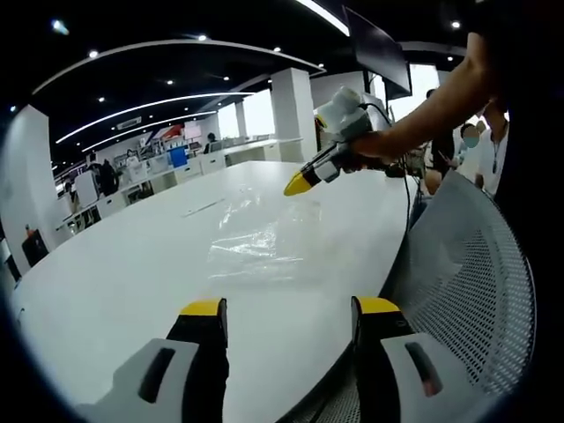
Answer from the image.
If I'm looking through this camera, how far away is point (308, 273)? 11.5 in
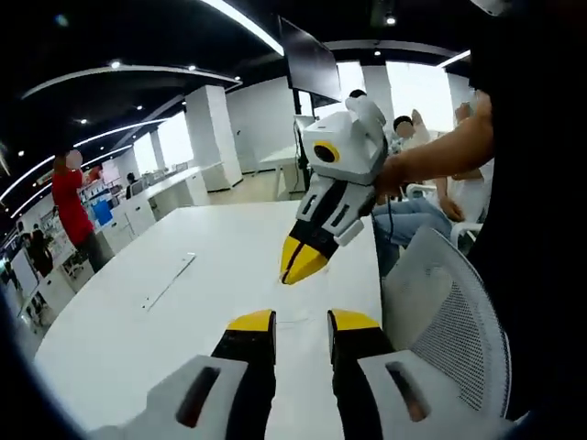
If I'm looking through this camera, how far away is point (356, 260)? 19.1 in
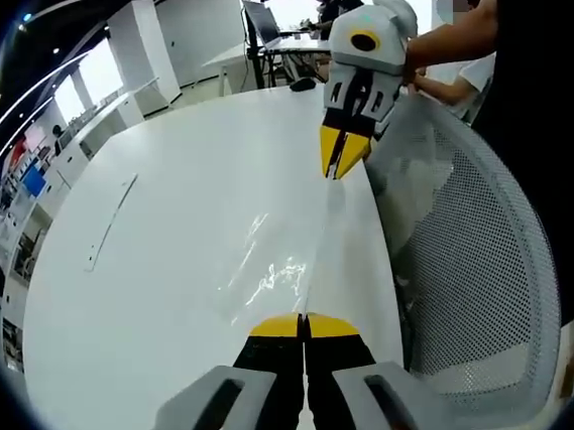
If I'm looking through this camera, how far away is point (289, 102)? 23.6 in
